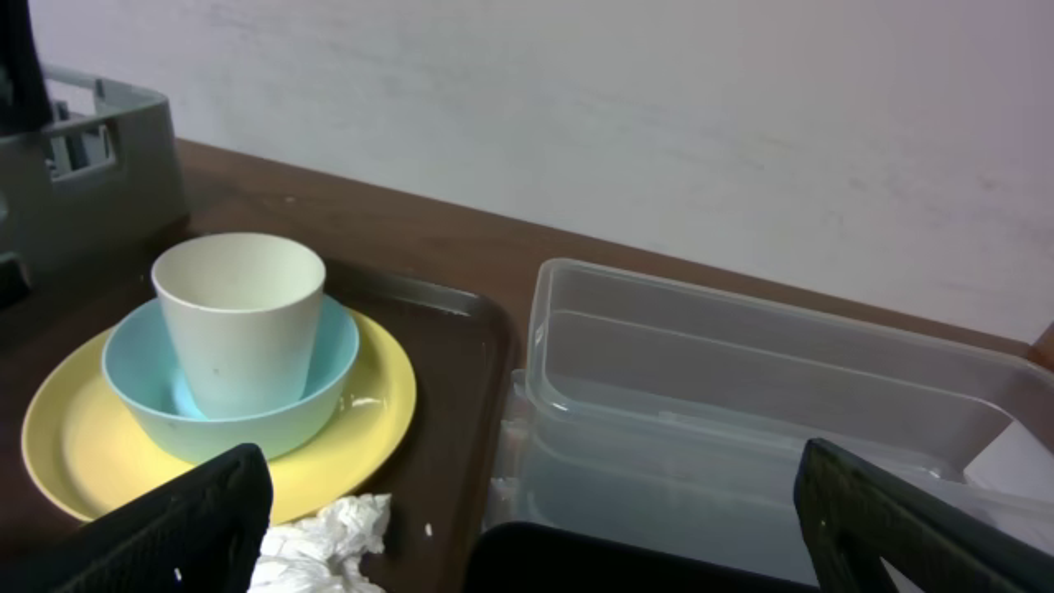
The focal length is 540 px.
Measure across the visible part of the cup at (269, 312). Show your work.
Physical size ≈ 7.2 cm
Edges: (174, 343), (321, 296)
Size in the image = √((321 - 174)² + (343 - 296)²) = 154 px
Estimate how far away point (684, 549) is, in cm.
25.5
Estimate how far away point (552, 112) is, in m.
0.55
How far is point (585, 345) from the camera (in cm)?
35.0
